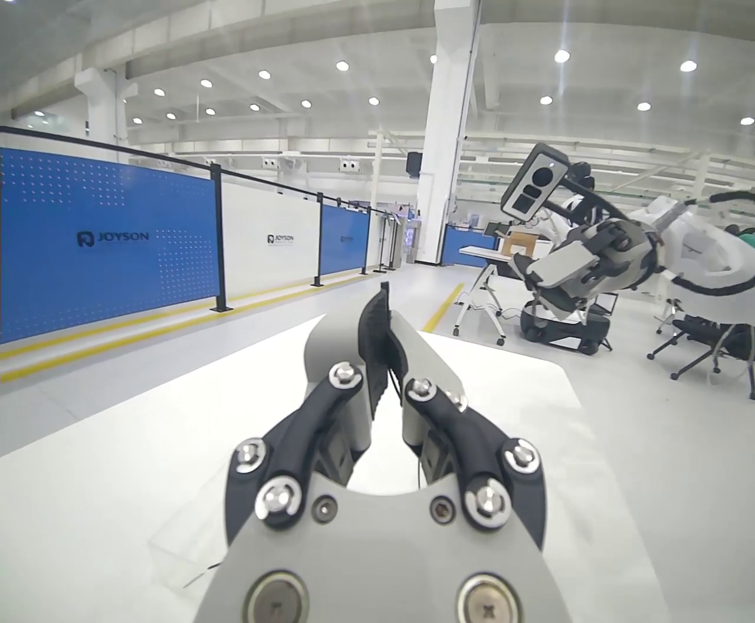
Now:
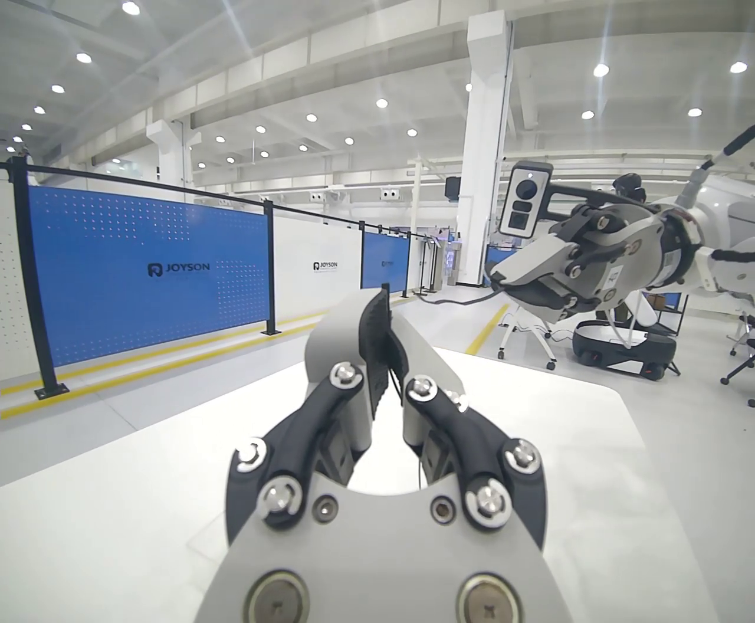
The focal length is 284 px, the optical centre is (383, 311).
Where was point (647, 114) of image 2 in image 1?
[601, 104]
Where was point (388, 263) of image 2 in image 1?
[347, 238]
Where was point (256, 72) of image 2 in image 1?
[203, 20]
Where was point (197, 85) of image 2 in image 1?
[134, 30]
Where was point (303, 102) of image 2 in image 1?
[255, 57]
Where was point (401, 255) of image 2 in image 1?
[361, 230]
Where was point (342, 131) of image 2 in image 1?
[298, 92]
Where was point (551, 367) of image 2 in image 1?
[500, 343]
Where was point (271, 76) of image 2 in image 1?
[219, 25]
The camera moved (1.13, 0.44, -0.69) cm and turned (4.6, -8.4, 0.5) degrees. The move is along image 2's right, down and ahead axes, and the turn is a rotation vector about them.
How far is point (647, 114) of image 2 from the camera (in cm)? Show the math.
Same point in image 1: (601, 104)
Lens distortion: too large to triangulate
Depth ≈ 407.6 cm
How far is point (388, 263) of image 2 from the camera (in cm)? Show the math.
Same point in image 1: (347, 238)
Lens distortion: small
With the camera's turn undone = (347, 238) rotated by (-4.6, 8.4, -0.5) degrees = (389, 262)
Shift in x = 389 − 388 = 1 px, too small to triangulate
Depth ≈ 404.1 cm
